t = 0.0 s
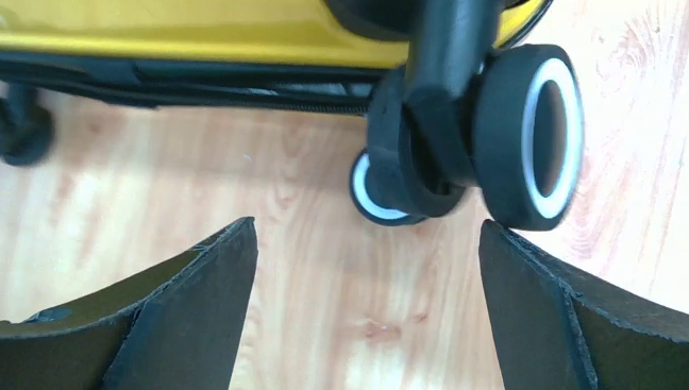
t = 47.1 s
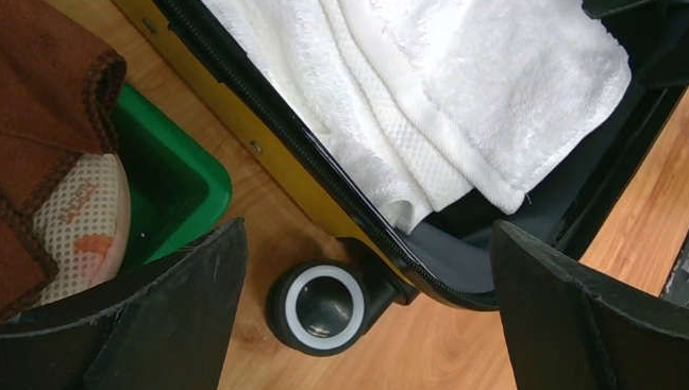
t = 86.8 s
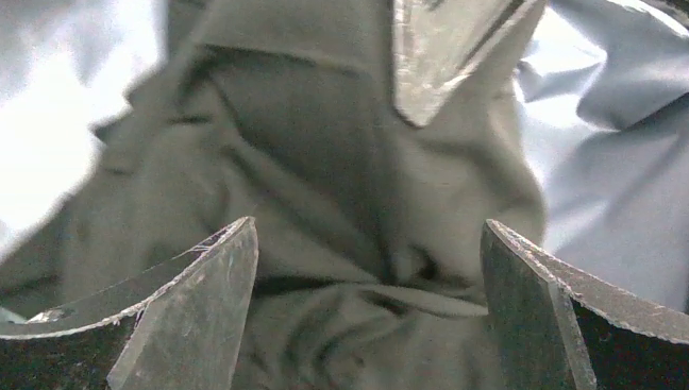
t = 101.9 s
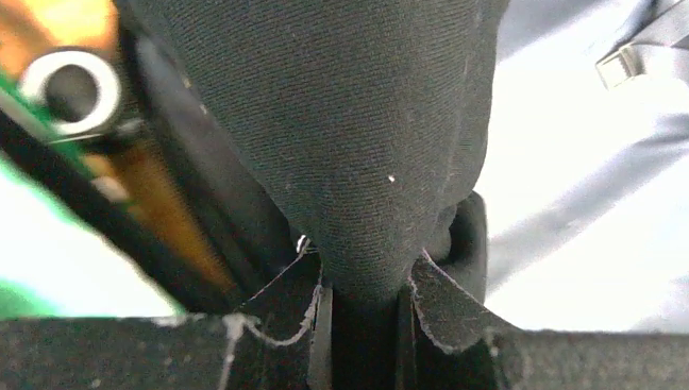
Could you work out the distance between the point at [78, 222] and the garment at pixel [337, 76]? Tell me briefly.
My estimate is 0.154 m.
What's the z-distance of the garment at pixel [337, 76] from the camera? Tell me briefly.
Estimated at 0.089 m.
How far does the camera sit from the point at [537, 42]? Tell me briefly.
Its depth is about 0.322 m.
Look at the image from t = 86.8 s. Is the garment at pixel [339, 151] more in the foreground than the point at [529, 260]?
Nope
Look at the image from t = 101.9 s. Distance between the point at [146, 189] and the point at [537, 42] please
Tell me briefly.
Around 0.279 m, point to point.
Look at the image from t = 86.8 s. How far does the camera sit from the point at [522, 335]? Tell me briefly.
That's 0.106 m.
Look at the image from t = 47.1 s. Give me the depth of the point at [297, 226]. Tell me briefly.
It's 0.311 m away.
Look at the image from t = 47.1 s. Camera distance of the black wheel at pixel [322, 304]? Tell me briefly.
Close to 0.262 m.
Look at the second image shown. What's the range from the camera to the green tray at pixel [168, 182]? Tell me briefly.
It's about 0.258 m away.
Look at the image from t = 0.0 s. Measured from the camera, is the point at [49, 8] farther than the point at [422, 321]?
Nope
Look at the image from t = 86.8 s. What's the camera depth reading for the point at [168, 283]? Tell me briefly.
About 0.093 m.
